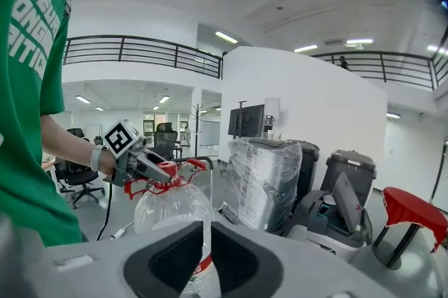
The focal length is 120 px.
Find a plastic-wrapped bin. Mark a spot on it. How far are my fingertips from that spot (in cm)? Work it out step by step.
Where the fingertips would meet: pixel (200, 219), depth: about 10.7 cm
Plastic-wrapped bin: pixel (264, 168), depth: about 96.4 cm
Ahead = object depth - fingertip depth = 96.4 - 10.7 = 85.7 cm
Right of the fingertips: about 46.7 cm
Down from the fingertips: about 0.9 cm
Straight-line distance = sqrt(ahead^2 + right^2 + down^2) = sqrt(85.7^2 + 46.7^2 + 0.9^2) = 97.6 cm
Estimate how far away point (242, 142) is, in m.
1.14
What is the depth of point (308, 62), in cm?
148.0
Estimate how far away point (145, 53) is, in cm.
243.4
